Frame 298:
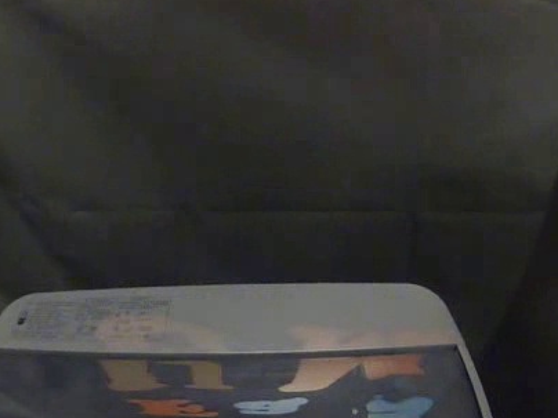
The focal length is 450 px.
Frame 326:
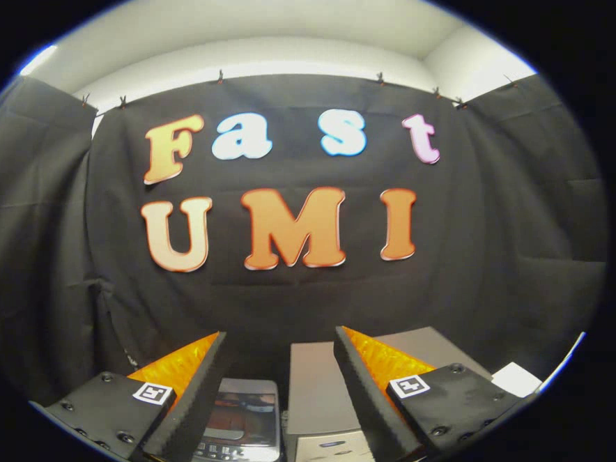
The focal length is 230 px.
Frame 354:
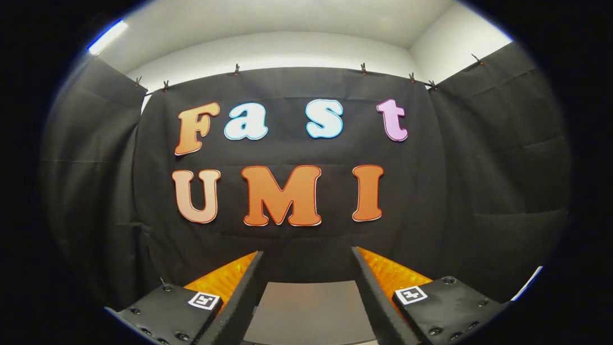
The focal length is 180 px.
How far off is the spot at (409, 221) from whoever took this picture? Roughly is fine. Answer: approximately 799 mm
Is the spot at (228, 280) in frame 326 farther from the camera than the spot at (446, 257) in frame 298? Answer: yep
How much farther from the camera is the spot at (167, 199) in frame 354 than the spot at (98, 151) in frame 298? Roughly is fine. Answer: 246 mm
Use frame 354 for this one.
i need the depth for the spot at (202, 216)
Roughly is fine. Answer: approximately 797 mm
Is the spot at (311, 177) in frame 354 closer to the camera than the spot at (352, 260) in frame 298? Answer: nope
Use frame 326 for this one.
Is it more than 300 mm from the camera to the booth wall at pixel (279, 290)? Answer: yep
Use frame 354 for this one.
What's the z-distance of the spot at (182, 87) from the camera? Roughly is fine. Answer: approximately 918 mm
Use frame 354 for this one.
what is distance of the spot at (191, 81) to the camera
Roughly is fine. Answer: approximately 927 mm
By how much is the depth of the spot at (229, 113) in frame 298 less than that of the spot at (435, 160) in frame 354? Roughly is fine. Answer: 317 mm
